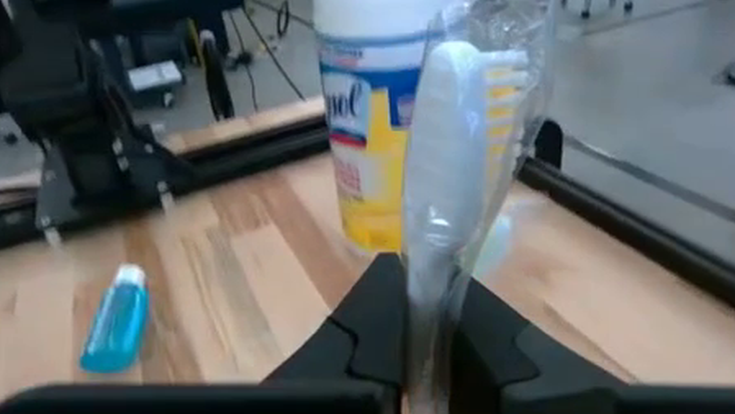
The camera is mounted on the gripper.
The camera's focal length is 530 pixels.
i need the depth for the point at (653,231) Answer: ~404 millimetres.
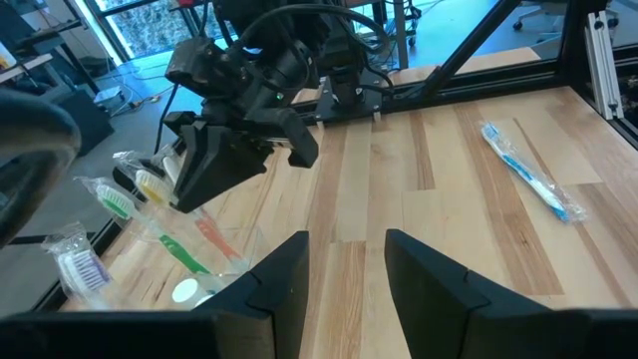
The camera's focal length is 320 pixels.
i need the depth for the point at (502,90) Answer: ~535 millimetres.
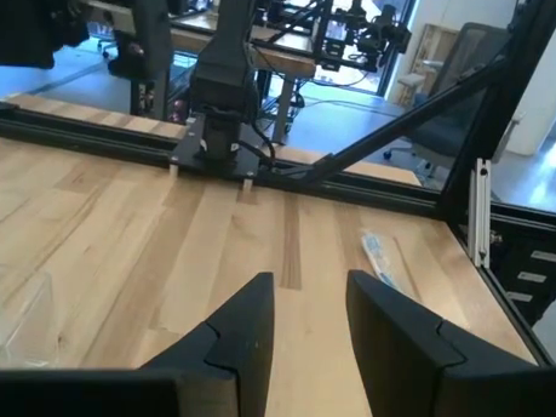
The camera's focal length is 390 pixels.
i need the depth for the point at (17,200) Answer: ~436 millimetres.
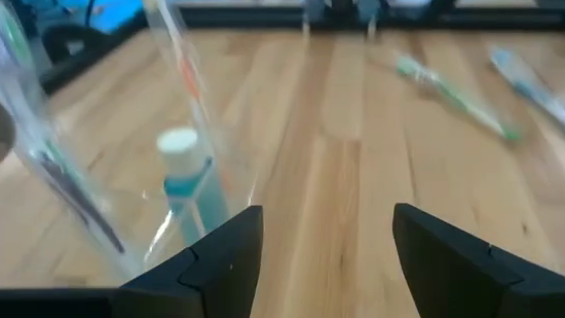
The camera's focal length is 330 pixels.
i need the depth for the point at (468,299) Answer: ~66 millimetres.
